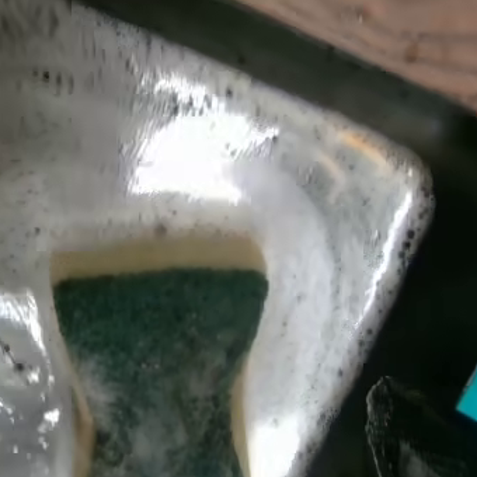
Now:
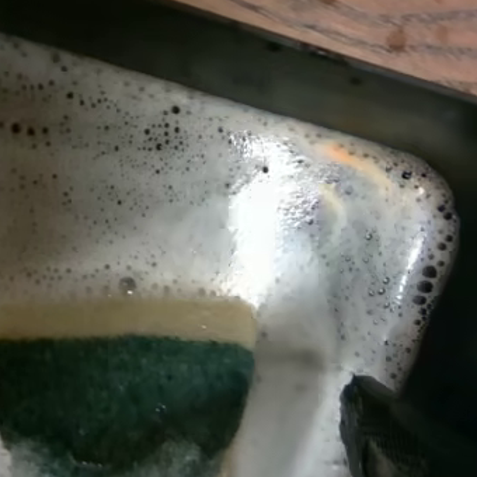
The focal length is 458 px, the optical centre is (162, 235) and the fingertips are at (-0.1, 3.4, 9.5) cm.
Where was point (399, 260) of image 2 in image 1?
[388, 222]
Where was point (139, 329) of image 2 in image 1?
[178, 263]
